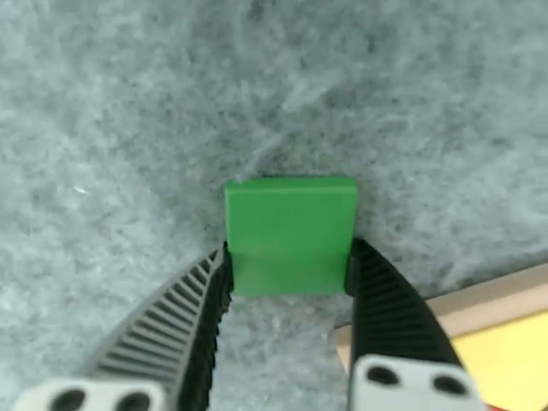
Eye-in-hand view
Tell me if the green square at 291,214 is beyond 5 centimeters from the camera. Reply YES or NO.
YES.
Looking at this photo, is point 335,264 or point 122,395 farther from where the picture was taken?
point 335,264
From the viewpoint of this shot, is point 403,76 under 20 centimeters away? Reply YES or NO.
YES.
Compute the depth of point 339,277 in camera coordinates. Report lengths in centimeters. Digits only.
11.6
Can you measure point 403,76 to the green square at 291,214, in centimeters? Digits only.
4.5
